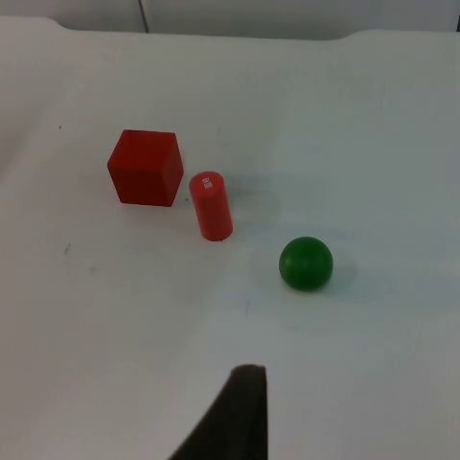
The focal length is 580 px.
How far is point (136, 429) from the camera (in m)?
0.396
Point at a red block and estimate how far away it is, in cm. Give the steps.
Location: (144, 165)
Edge pixels: (107, 165), (182, 170)
Size in pixels = √((182 - 107)² + (170 - 165)²) = 75 px
Physical size ≈ 6.9 cm
Distance from the camera = focal length × physical size / size in pixels = 580 × 6.9 / 75 = 53.4 cm
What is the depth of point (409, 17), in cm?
70.8
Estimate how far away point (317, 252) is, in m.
0.448
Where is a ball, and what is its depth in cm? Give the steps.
Location: (306, 259)
Edge pixels: (279, 264), (333, 264)
Size in pixels = 333 - 279 = 54 px
Physical size ≈ 4.2 cm
Distance from the camera = focal length × physical size / size in pixels = 580 × 4.2 / 54 = 45.1 cm
